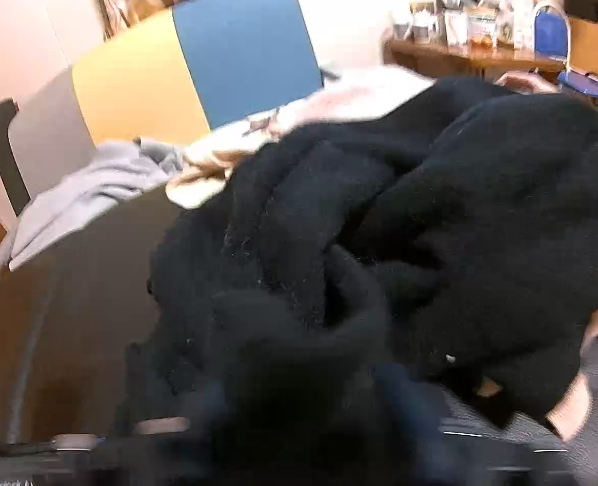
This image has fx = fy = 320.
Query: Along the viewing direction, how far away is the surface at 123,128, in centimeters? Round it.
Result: 87 cm
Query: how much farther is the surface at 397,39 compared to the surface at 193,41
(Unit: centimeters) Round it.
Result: 27 cm
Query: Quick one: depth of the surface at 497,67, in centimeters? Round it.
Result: 72 cm
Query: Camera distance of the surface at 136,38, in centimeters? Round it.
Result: 78 cm
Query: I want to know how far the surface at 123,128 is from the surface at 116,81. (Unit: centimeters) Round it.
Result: 17 cm
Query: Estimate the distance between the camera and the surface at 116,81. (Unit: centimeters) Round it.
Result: 81 cm
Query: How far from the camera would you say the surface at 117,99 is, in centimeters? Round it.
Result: 83 cm
